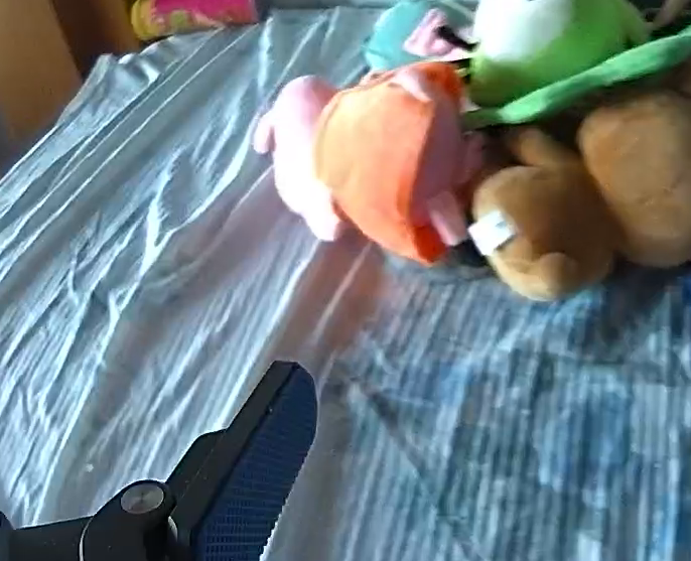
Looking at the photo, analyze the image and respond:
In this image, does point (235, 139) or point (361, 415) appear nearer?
point (361, 415)

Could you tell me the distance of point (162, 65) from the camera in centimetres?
78.9

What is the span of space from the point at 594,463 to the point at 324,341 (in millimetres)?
204

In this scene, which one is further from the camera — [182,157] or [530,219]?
[182,157]

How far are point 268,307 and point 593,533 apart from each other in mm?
286

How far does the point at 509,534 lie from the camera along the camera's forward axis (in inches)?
12.94

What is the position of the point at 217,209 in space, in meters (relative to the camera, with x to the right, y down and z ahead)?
(-0.117, -0.060, 0.550)

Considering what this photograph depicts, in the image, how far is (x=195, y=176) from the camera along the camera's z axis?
61.5 centimetres

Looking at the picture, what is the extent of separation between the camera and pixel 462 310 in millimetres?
440

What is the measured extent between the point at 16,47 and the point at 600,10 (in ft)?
3.277

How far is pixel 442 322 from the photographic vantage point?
43.7 cm

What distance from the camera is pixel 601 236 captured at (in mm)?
362

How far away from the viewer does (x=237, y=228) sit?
0.539 meters

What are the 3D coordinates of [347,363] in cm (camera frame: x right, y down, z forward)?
(0.0, 5.7, 43.3)

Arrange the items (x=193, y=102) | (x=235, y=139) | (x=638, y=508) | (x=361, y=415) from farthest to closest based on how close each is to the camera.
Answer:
1. (x=193, y=102)
2. (x=235, y=139)
3. (x=361, y=415)
4. (x=638, y=508)

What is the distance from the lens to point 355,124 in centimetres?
41.0

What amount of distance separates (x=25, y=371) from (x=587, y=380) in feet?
1.507

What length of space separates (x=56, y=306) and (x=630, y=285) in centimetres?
49.4

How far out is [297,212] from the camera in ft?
1.625

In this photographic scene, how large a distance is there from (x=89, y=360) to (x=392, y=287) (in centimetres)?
26.3

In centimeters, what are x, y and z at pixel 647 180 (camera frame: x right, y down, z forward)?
(18.2, -5.9, 34.2)

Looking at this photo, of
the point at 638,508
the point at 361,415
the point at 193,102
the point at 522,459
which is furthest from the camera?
the point at 193,102

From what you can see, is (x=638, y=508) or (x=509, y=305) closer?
(x=638, y=508)
